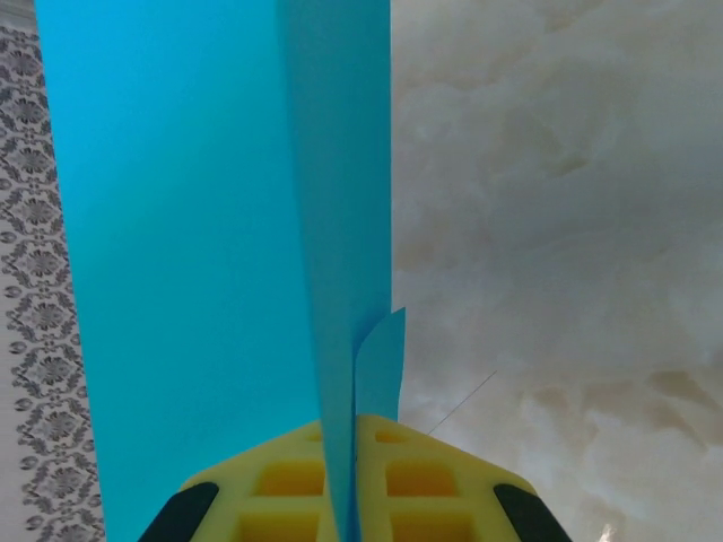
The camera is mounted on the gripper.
Of the spot at pixel (655,277) and the spot at pixel (407,112), the camera is closer to the spot at pixel (655,277).
Going straight from the spot at pixel (407,112) to the spot at pixel (673,46) covers 98mm.
The depth of the spot at pixel (517,393) is 166mm.
The spot at pixel (25,395) sits 457mm from the camera.
